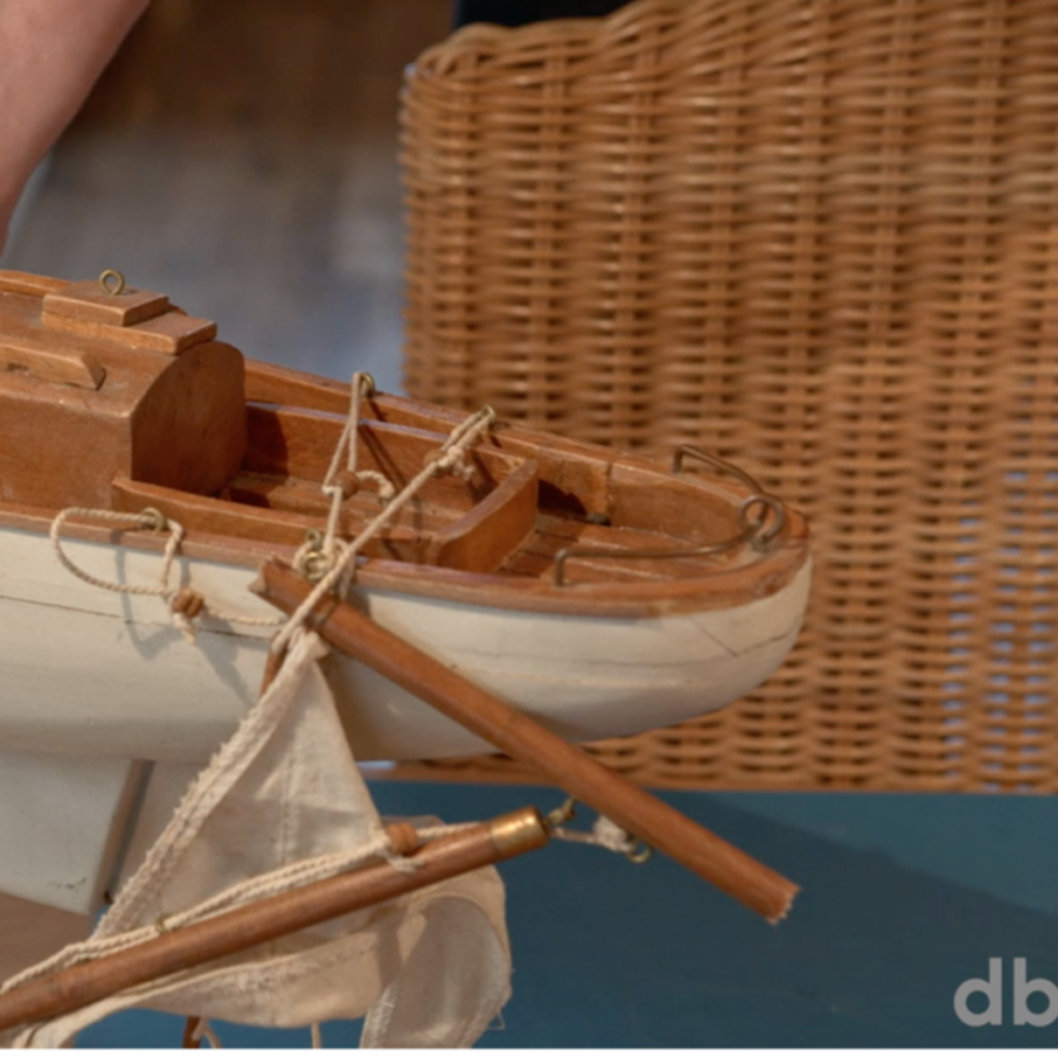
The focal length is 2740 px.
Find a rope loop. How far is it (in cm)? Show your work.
Pixel: (166, 583)
Edges: (58, 513), (275, 626)
Apparent size = sqrt((275 - 58)**2 + (626 - 513)**2) = 245 px
True size ~ 6.5 cm
Distance from the camera = focal length * true size / apparent size = 2740 * 6.5 / 245 = 72.7 cm
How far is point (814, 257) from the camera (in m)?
1.08
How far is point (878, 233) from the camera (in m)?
1.08
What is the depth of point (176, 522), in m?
0.74
